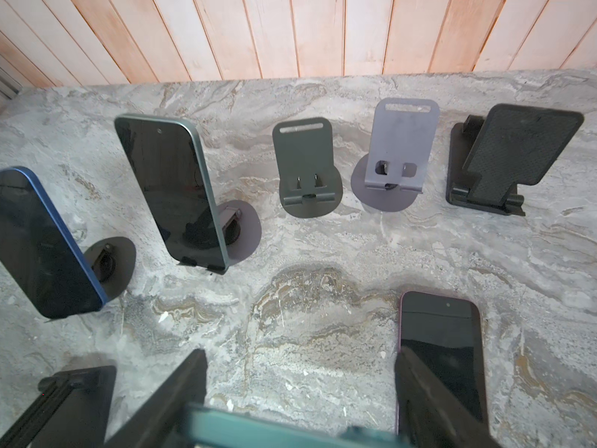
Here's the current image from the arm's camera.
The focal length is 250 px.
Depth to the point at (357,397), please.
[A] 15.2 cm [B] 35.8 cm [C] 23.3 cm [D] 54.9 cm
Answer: [C] 23.3 cm
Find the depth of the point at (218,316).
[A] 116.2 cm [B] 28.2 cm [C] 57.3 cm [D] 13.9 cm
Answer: [B] 28.2 cm
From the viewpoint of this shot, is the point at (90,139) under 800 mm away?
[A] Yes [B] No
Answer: [A] Yes
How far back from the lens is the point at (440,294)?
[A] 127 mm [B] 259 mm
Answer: [B] 259 mm
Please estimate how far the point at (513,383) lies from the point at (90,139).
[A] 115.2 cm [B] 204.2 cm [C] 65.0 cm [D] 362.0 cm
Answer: [C] 65.0 cm
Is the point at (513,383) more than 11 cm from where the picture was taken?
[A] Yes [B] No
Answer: [A] Yes
